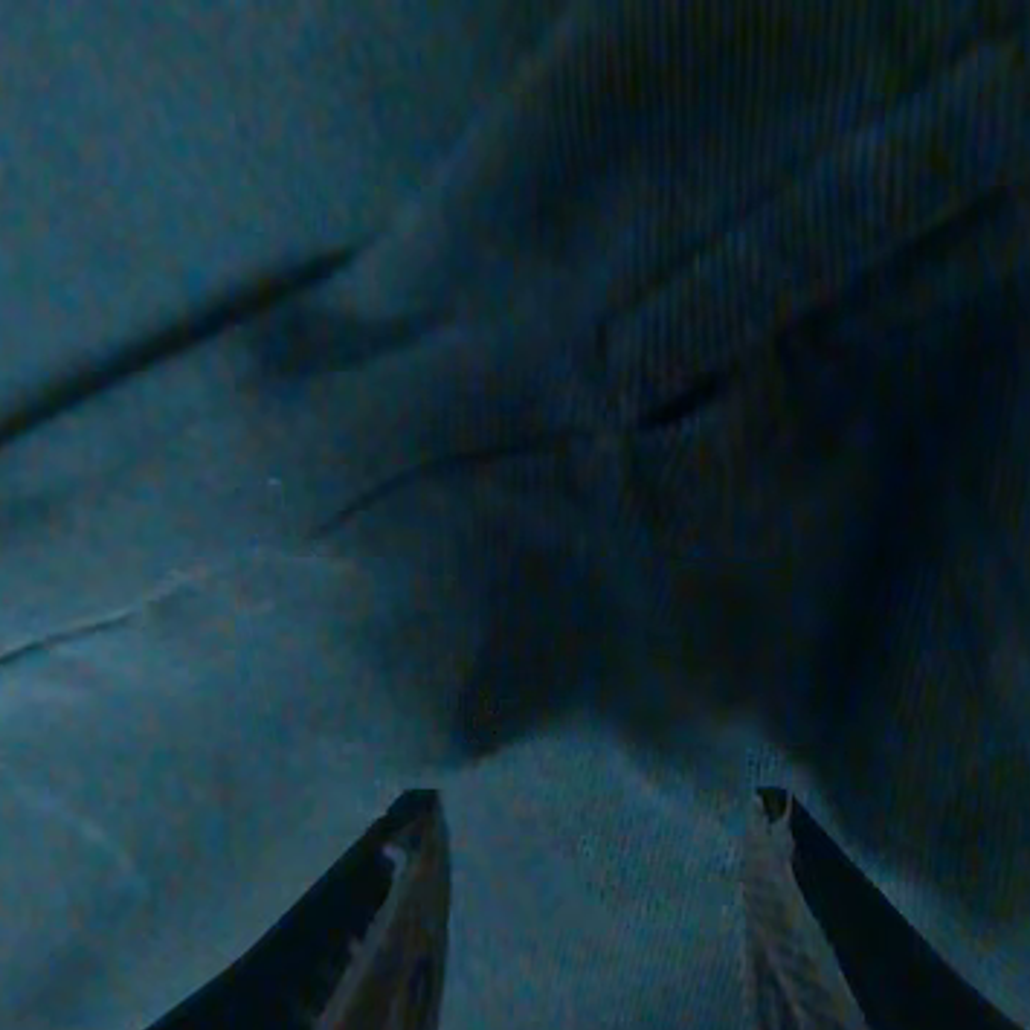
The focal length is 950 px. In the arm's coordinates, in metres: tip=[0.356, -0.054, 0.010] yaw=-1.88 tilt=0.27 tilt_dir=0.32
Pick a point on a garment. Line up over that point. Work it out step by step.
Garment: pixel (674, 503)
Spot straight below the gripper: (625, 767)
Offset right in the picture ≈ 0.005 m
Offset up in the picture ≈ 0.033 m
Picture right, in the arm's axes = (cos(yaw), sin(yaw)) = (cos(-1.88), sin(-1.88)) = (-0.304, -0.953)
Picture up, in the arm's axes = (-sin(yaw), cos(yaw)) = (0.953, -0.304)
Move = offset right × picture right + offset up × picture up = 0.005 × (-0.304, -0.953) + 0.033 × (0.953, -0.304) = (0.030, -0.015) m
New position = tip + move = (0.356, -0.054) + (0.030, -0.015) = (0.386, -0.069) m
Length of the move = √(0.030² + (-0.015)²) = 0.034 m
Lined up before the move (within 0.02 m)? 0.034 ≥ 0.02, so no
